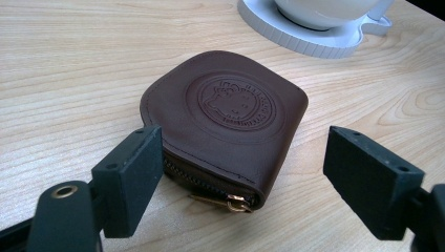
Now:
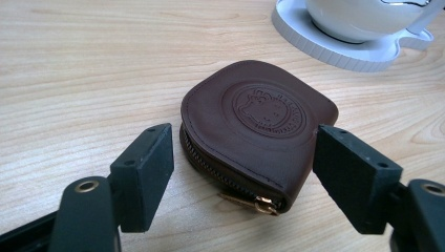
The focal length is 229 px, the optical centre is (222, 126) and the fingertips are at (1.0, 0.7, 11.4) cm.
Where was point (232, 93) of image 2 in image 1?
[197, 87]
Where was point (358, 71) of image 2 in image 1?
[325, 58]
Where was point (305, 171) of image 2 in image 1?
[278, 163]
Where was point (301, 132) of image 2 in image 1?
[271, 123]
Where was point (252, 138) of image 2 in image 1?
[219, 133]
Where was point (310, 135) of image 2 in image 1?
[280, 126]
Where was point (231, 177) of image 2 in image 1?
[200, 177]
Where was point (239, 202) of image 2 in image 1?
[211, 202]
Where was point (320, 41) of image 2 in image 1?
[287, 29]
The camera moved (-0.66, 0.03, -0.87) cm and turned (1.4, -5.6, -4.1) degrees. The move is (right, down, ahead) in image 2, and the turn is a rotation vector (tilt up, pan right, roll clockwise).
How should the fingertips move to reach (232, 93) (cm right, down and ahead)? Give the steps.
In image 1: (197, 87)
Lens distortion: small
With the camera's turn undone = (197, 87) rotated by (-1.4, 5.6, 4.1) degrees = (222, 92)
Parallax in x = 222 − 232 = -10 px
Pixels from centre = 222 − 222 = 0 px
Depth = (focal length × move right − pixels from centre × move ahead) / parallax = (229 × (-0.66) − 0 × (-0.87)) / (-10) = (-151.14 − 0) / (-10) = -151.14 / (-10) = 15.1 cm
Right of the camera = (x − centre x) × depth / focal length = (232 − 222) × 15.1 / 229 = 0.7 cm
Down from the camera = (y − centre y) × depth / focal length = (93 − 126) × 15.1 / 229 = -2.2 cm
From the fingertips = (right, down, depth) − fingertips = (0.7, -2.2, 15.1) − (1.0, 0.7, 11.4) = (-0.3, -2.9, 3.7) cm
Between the fingers? no
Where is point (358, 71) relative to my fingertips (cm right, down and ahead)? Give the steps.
In image 1: (325, 58)
Lens distortion: small
With the camera's turn undone = (325, 58) rotated by (-1.4, 5.6, 4.1) degrees = (357, 69)
Parallax in y = 69 − 71 = -2 px, too small to triangulate
Estimated depth ≈ 26.1 cm
Right of the camera = (x − centre x) × depth / focal length = (358 − 222) × 26.1 / 229 = 15.5 cm
Down from the camera = (y − centre y) × depth / focal length = (71 − 126) × 26.1 / 229 = -6.3 cm
From the fingertips = (right, down, depth) − fingertips = (15.5, -6.3, 26.1) − (1.0, 0.7, 11.4) = (14.5, -7.0, 14.7) cm
Between the fingers? no
